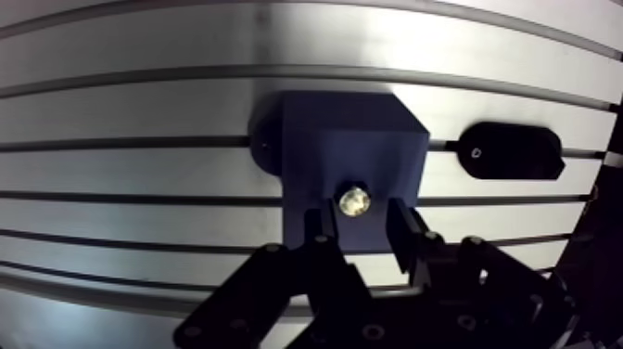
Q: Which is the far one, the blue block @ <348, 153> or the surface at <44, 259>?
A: surface at <44, 259>
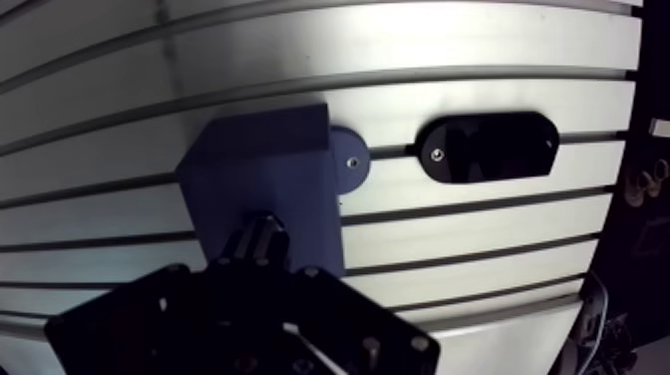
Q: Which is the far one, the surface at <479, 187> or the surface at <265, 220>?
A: surface at <479, 187>
